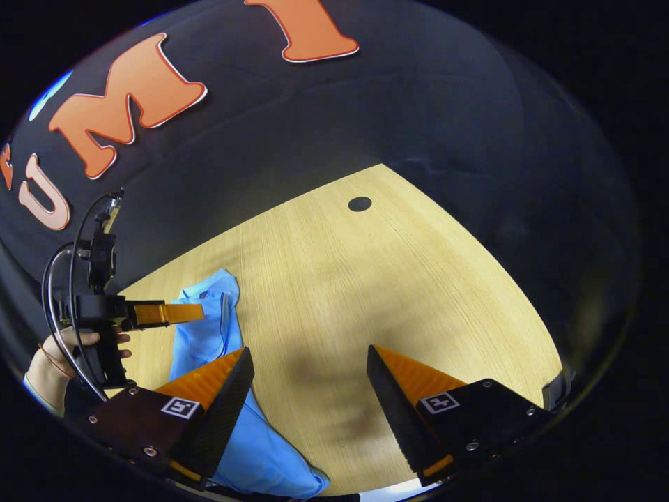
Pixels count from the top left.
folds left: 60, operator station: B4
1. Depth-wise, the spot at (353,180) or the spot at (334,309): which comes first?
The spot at (334,309).
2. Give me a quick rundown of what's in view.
A light wood-grain table sits in front of a dark backdrop with large orange letters on it. A piece of blue fabric lies on the left side of the table, and a hand is holding a black device with an orange-tipped finger next to it. Two black and orange gripper jaws are open in the foreground.
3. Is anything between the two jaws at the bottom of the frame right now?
No, the jaws are open and not gripping anything.
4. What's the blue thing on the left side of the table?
It's a piece of blue fabric, possibly a folded garment.
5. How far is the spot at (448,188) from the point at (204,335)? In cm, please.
74.8 centimetres.
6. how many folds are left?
There are 60 folds left.
